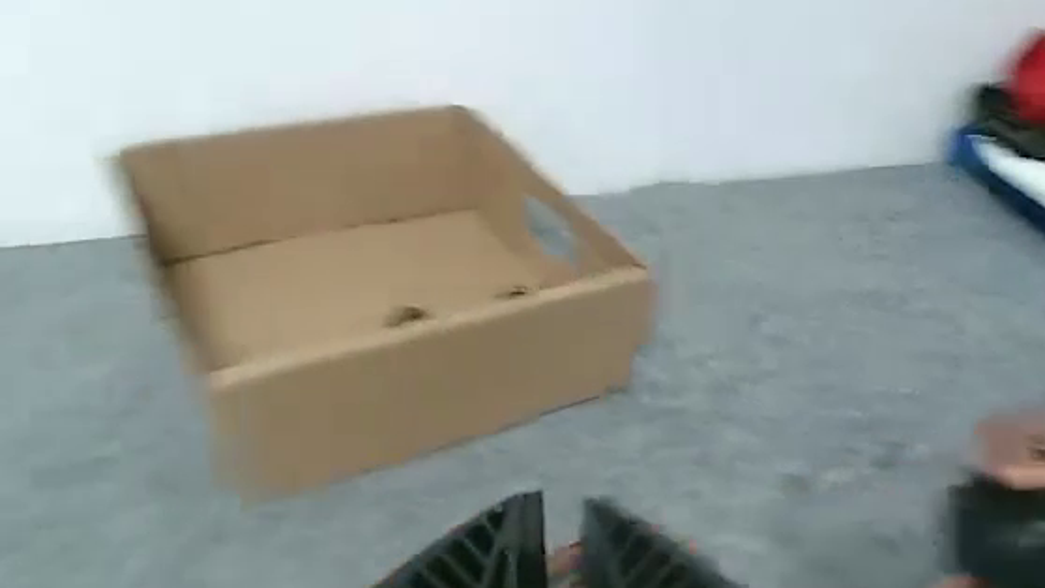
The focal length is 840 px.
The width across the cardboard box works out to 0.201 m.
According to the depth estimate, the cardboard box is 0.332 m from the camera.
